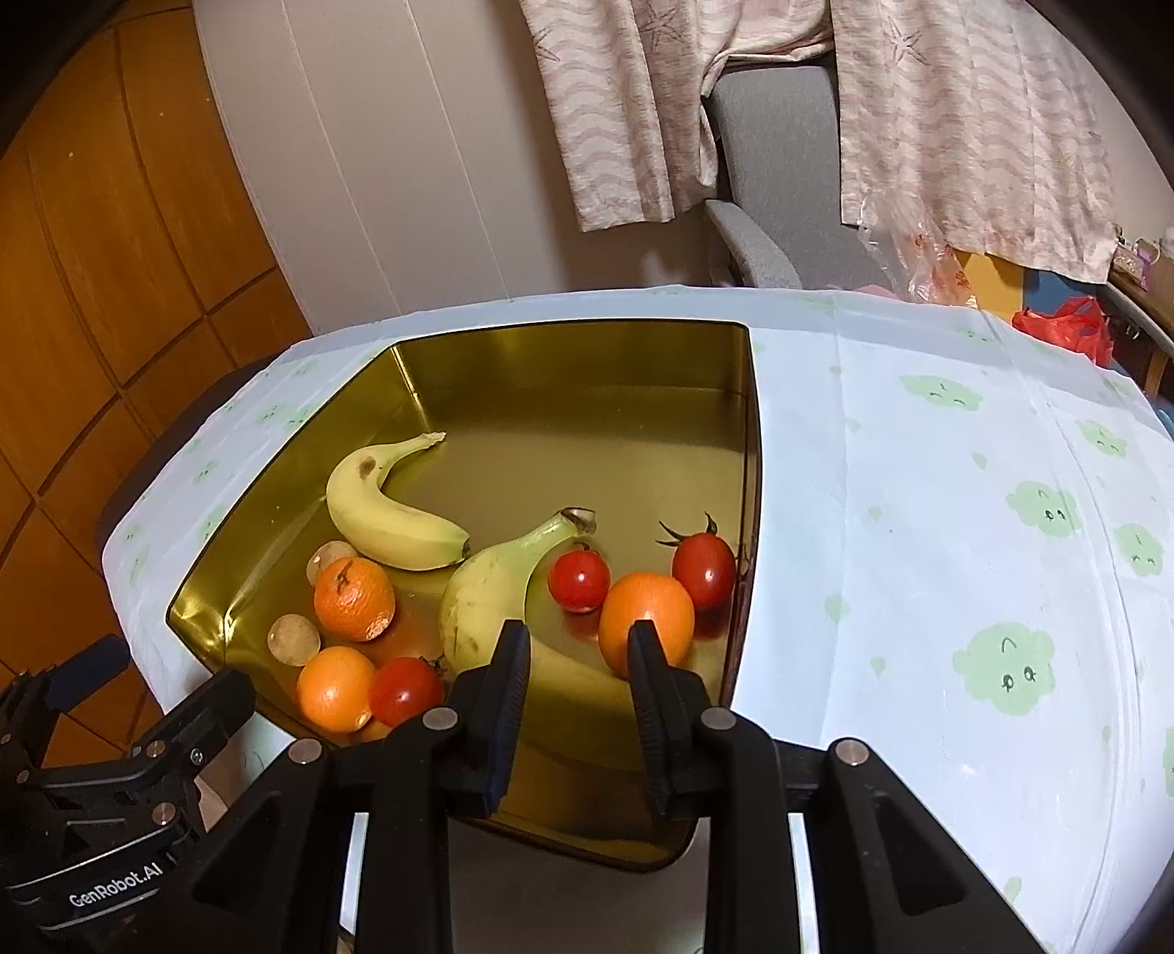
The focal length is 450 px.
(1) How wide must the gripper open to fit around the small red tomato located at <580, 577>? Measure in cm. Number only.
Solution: 2.6
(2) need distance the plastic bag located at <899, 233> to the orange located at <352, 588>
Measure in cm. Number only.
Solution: 80.4
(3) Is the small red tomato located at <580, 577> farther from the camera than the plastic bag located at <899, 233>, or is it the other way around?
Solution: plastic bag
